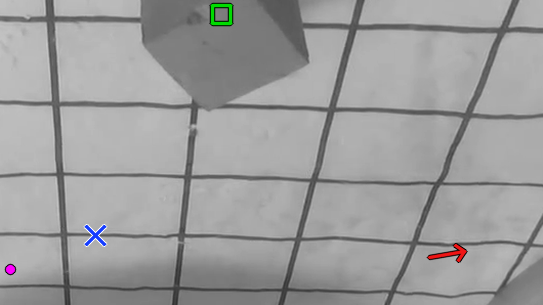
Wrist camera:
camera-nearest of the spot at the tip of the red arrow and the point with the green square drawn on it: the point with the green square drawn on it
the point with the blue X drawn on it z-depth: 35.3 centimeters
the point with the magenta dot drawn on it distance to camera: 36.6 centimeters
